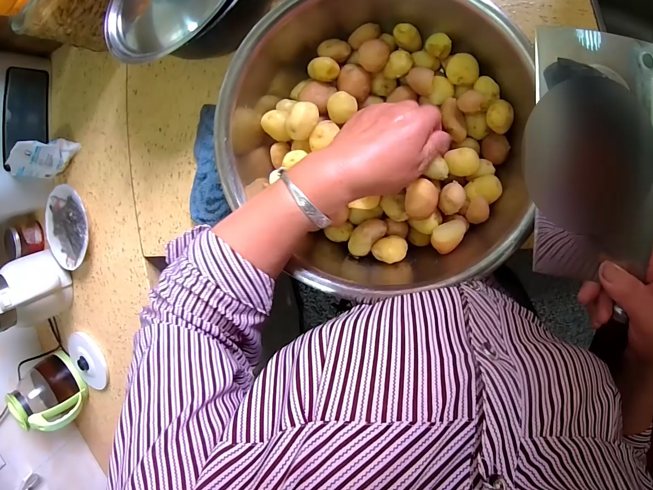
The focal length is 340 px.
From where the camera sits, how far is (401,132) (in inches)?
10.44

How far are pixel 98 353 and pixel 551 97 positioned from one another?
3.016 feet

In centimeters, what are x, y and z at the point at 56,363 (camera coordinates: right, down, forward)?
(-72.5, 30.0, 64.7)

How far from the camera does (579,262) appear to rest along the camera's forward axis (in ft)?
0.835

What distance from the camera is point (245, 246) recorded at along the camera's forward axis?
253 mm

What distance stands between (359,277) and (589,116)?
34.6cm

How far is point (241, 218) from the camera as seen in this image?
26.3cm

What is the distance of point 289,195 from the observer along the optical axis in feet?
0.847

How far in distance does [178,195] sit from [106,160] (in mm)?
197

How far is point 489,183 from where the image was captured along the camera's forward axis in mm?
329

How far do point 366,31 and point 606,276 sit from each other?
1.125ft

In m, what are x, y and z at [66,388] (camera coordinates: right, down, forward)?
(-0.656, 0.343, 0.602)

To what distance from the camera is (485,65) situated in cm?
30.6

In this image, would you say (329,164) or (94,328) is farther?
(94,328)

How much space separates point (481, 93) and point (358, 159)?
179 millimetres

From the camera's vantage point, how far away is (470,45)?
307 mm

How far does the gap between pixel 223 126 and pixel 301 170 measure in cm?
12.8

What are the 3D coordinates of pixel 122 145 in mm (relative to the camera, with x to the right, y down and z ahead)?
(-359, -177, 499)

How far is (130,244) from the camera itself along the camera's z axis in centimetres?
52.2
